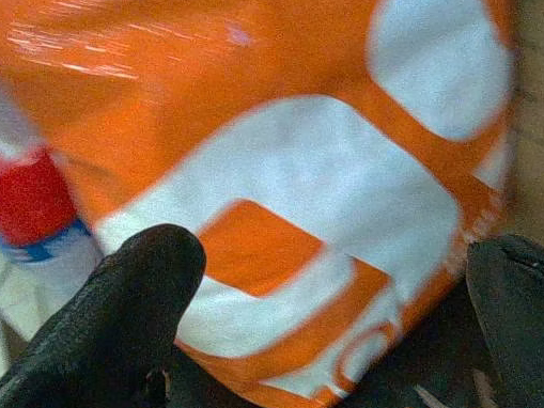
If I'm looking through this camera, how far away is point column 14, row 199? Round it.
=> Point column 14, row 199 sits about 27 centimeters away.
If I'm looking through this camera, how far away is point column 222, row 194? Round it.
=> Point column 222, row 194 sits about 20 centimeters away.
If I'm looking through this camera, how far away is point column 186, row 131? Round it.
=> Point column 186, row 131 sits about 19 centimeters away.
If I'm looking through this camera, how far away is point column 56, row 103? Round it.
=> Point column 56, row 103 sits about 19 centimeters away.
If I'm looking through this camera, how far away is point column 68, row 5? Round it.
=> Point column 68, row 5 sits about 17 centimeters away.
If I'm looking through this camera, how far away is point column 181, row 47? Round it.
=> Point column 181, row 47 sits about 18 centimeters away.
